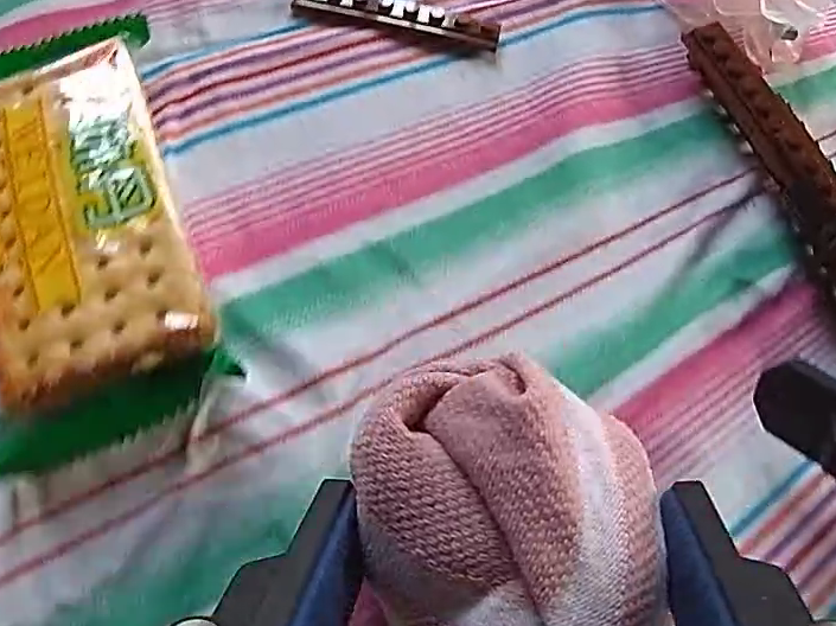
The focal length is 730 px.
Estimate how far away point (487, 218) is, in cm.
17.6
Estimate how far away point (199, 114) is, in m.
0.17
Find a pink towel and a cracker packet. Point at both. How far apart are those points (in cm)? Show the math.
Pink towel: pixel (509, 505), depth ≈ 10.5 cm
Cracker packet: pixel (100, 313), depth ≈ 12.3 cm
Difference across the image ≈ 8.2 cm
Depth difference = 12.3 - 10.5 = 1.8 cm
Straight-line distance = √(difference across the image² + depth difference²) = √(8.2² + 1.8²) = 8.4 cm
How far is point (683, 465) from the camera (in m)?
0.16
